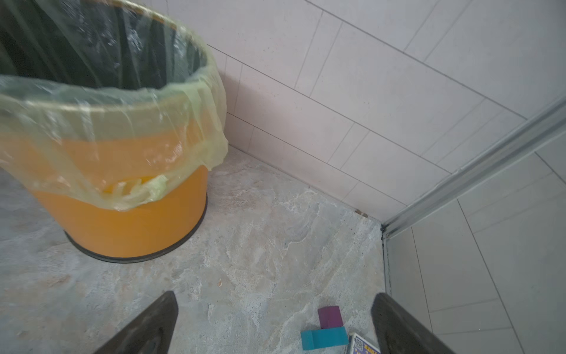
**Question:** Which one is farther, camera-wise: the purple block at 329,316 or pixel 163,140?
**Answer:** the purple block at 329,316

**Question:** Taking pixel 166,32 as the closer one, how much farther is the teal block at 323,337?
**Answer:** 6.8 cm

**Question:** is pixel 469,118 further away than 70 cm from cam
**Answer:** nope

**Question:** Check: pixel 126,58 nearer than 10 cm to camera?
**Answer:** nope

